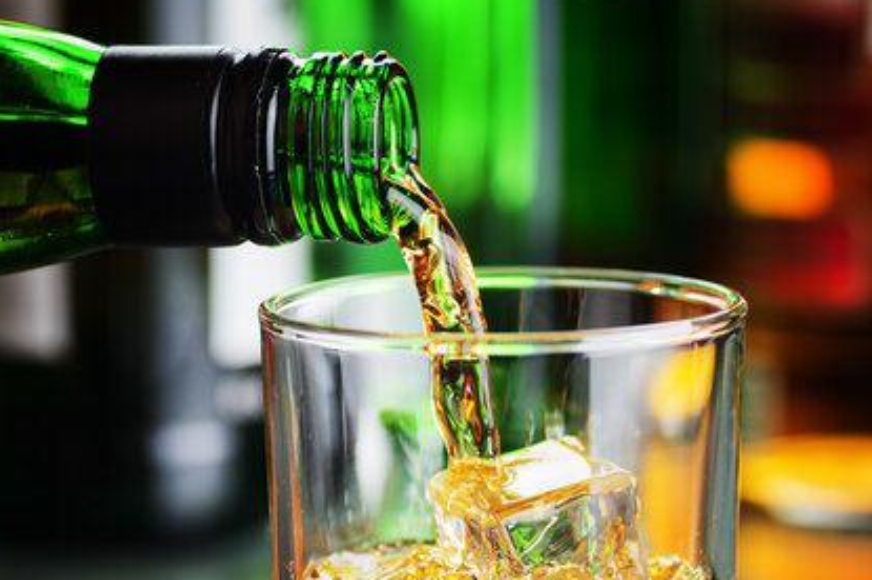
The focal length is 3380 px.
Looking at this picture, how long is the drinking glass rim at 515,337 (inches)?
Estimated 3.2 in.
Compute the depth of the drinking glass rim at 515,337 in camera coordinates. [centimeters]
The depth is 54.8 cm.
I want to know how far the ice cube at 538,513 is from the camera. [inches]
The ice cube at 538,513 sits about 22.4 in away.
